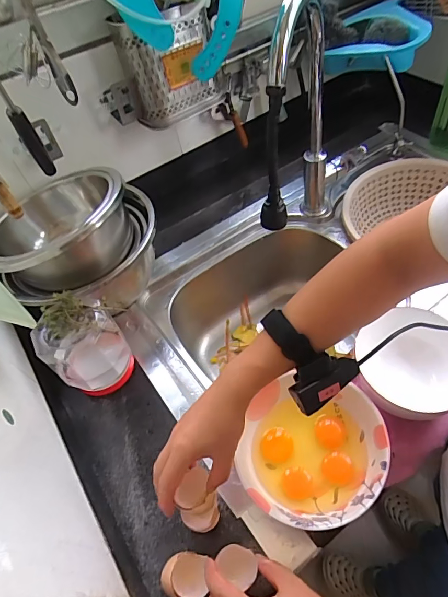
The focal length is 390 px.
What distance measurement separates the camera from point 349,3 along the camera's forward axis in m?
0.87

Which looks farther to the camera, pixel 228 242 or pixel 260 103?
pixel 260 103

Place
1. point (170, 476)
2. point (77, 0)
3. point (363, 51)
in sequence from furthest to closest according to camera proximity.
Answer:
point (363, 51), point (77, 0), point (170, 476)

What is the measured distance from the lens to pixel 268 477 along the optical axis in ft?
1.55

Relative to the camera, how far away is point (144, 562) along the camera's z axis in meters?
0.45

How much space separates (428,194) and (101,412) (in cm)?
82.3

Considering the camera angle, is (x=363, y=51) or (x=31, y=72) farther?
(x=363, y=51)

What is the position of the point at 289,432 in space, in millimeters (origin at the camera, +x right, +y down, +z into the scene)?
(86, 174, 500)

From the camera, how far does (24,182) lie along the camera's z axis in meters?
0.73

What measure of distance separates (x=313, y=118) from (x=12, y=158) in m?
0.52

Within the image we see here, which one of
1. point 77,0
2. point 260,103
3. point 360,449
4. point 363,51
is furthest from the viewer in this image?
point 260,103

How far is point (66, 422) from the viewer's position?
0.60 meters

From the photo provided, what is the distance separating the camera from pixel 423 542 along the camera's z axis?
1028 mm

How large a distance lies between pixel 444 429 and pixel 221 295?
0.52m

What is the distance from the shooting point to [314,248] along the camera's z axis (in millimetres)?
822

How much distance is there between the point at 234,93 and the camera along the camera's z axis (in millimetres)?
850

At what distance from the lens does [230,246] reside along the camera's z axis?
2.565 ft

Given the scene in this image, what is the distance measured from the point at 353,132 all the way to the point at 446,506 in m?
0.87

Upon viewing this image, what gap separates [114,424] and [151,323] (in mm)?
173

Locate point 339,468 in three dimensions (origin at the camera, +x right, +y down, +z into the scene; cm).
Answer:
(14.1, 20.7, 46.1)

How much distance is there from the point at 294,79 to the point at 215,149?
9.81 inches

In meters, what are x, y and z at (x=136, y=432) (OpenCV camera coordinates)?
(-0.121, 0.188, 0.555)

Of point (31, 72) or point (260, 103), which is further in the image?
point (260, 103)
